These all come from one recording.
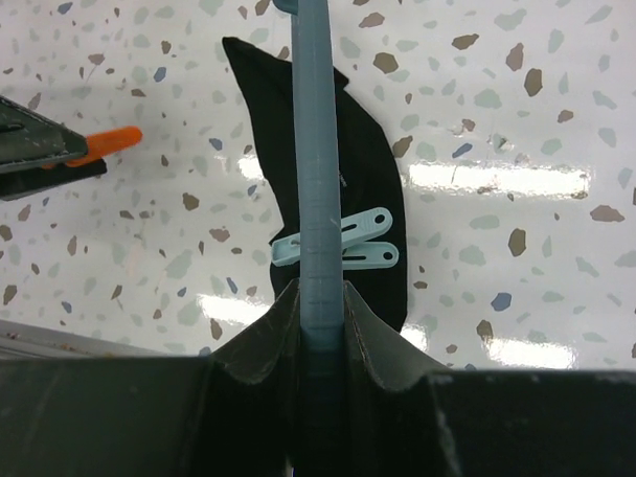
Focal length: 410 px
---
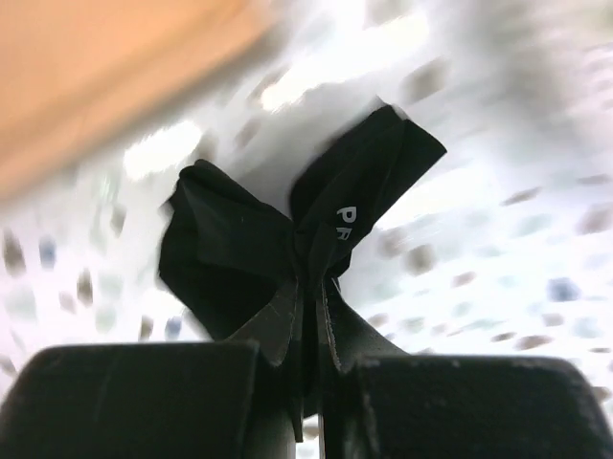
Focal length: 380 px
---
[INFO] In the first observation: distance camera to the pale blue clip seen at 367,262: 196 mm
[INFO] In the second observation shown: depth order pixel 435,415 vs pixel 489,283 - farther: pixel 489,283
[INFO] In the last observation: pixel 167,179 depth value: 250 mm
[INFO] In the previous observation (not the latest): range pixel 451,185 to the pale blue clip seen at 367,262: 154 mm
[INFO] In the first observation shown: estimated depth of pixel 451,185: 317 mm
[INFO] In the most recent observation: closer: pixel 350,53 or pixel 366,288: pixel 350,53
